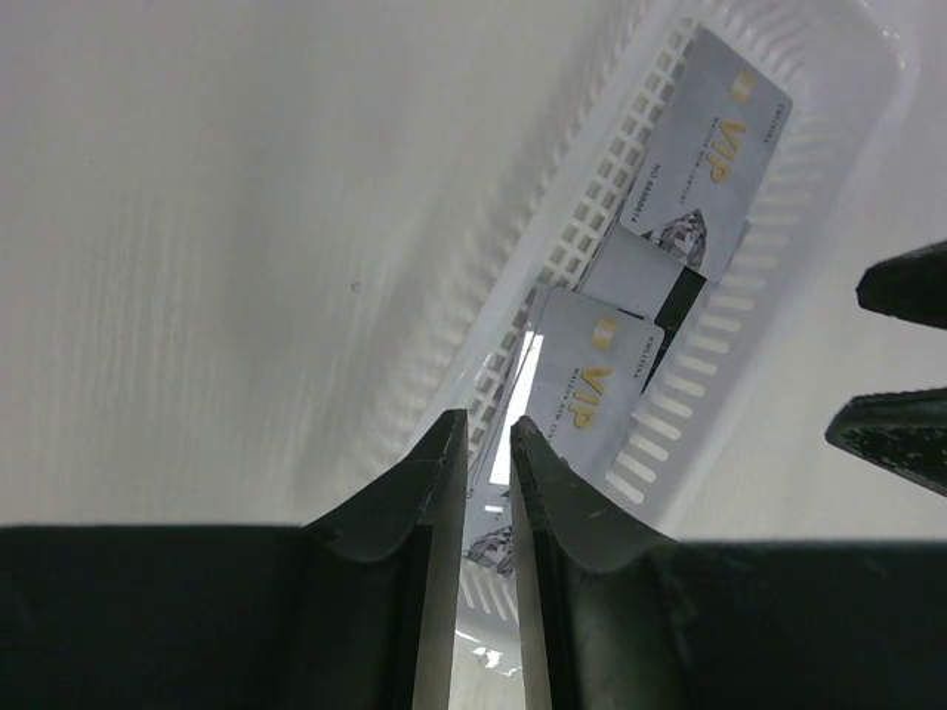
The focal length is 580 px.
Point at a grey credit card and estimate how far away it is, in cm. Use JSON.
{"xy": [718, 132], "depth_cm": 23.4}
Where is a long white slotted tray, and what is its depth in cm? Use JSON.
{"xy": [830, 52], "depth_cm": 24.7}
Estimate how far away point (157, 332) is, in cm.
19.7
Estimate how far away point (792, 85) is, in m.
0.243
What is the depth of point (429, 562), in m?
0.069
